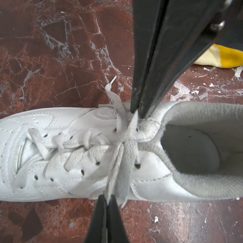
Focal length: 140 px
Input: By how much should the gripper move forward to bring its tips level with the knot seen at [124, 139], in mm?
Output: 9 millimeters.
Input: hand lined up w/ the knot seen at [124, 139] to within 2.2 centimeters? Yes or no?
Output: No.
